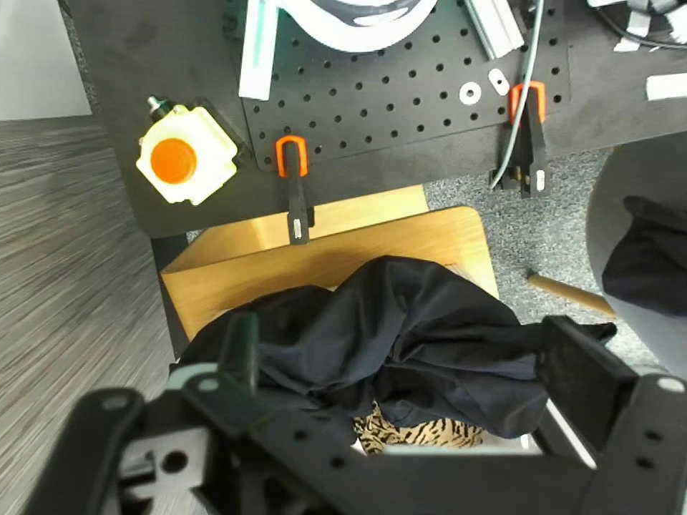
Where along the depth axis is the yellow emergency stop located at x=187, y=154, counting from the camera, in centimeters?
45.7 centimeters

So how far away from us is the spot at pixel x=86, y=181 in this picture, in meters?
0.872 meters

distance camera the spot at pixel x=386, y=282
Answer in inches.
19.9 inches

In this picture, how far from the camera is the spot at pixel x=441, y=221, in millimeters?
701 millimeters

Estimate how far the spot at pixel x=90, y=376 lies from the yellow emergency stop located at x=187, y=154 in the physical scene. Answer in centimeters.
54.1 centimeters

